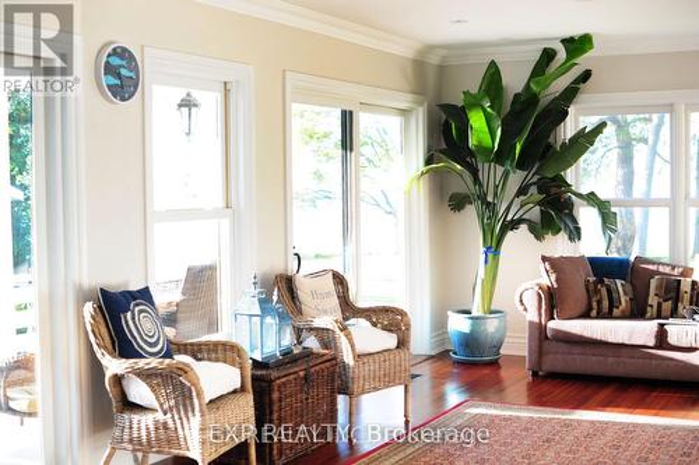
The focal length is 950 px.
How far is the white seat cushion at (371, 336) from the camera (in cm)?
540.2
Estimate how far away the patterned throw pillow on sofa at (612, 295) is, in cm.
675.0
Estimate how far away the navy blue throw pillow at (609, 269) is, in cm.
707.8
